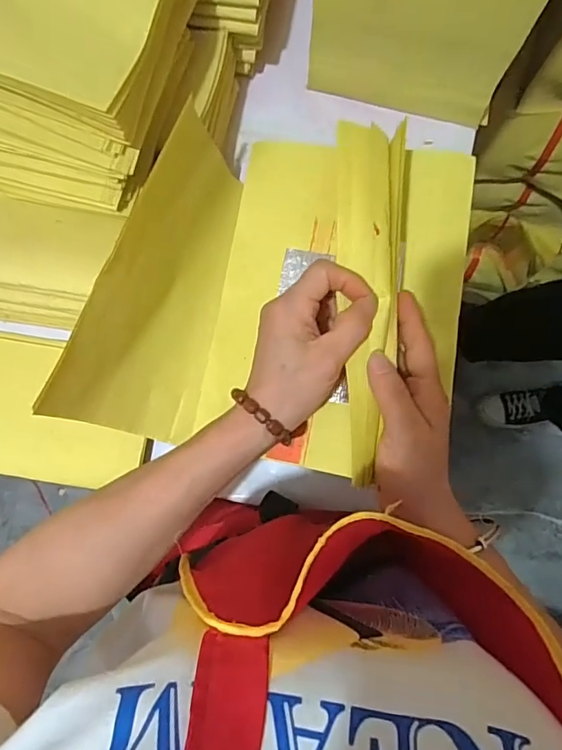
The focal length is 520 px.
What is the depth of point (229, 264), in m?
0.33
